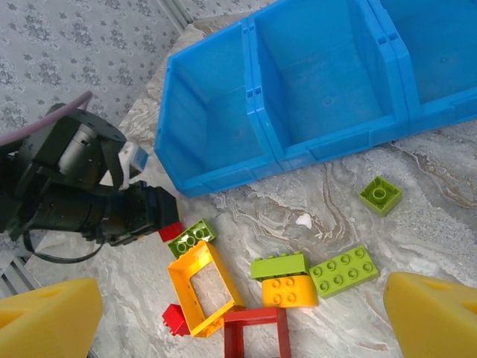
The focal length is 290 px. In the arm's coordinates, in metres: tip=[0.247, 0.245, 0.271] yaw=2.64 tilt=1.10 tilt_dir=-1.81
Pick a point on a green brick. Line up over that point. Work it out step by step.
Green brick: at (191, 237)
Going straight down, the gripper lands at: (362, 345)
Gap right in the image ≈ -0.191 m
Gap up in the image ≈ 0.139 m
Image right, in the arm's axes = (cos(yaw), sin(yaw)) = (cos(2.64), sin(2.64)) = (-0.877, 0.481)
Image up, in the arm's axes = (-sin(yaw), cos(yaw)) = (-0.481, -0.877)
Move = gap right × image right + gap up × image up = -0.191 × (-0.877, 0.481) + 0.139 × (-0.481, -0.877) = (0.101, -0.214) m
Goal = tip + move = (0.247, 0.245) + (0.101, -0.214) = (0.348, 0.031) m
Distance to move = √(0.101² + (-0.214)²) = 0.237 m
Lined up already (within 0.02 m)? 0.237 ≥ 0.02, so no
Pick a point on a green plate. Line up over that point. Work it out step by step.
Green plate: at (343, 271)
Going straight down, the gripper lands at: (362, 345)
Gap right in the image ≈ -0.001 m
Gap up in the image ≈ 0.067 m
Image right, in the arm's axes = (cos(yaw), sin(yaw)) = (cos(2.64), sin(2.64)) = (-0.877, 0.481)
Image up, in the arm's axes = (-sin(yaw), cos(yaw)) = (-0.481, -0.877)
Move = gap right × image right + gap up × image up = -0.001 × (-0.877, 0.481) + 0.067 × (-0.481, -0.877) = (-0.031, -0.059) m
Goal = tip + move = (0.247, 0.245) + (-0.031, -0.059) = (0.216, 0.186) m
Distance to move = √((-0.031)² + (-0.059)²) = 0.067 m
Lined up already (within 0.02 m)? 0.067 ≥ 0.02, so no
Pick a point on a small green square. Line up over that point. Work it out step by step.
Small green square: at (380, 195)
Going straight down, the gripper lands at: (362, 345)
Gap right in the image ≈ 0.056 m
Gap up in the image ≈ 0.144 m
Image right, in the arm's axes = (cos(yaw), sin(yaw)) = (cos(2.64), sin(2.64)) = (-0.877, 0.481)
Image up, in the arm's axes = (-sin(yaw), cos(yaw)) = (-0.481, -0.877)
Move = gap right × image right + gap up × image up = 0.056 × (-0.877, 0.481) + 0.144 × (-0.481, -0.877) = (-0.118, -0.099) m
Goal = tip + move = (0.247, 0.245) + (-0.118, -0.099) = (0.129, 0.146) m
Distance to move = √((-0.118)² + (-0.099)²) = 0.154 m
Lined up already (within 0.02 m)? 0.154 ≥ 0.02, so no
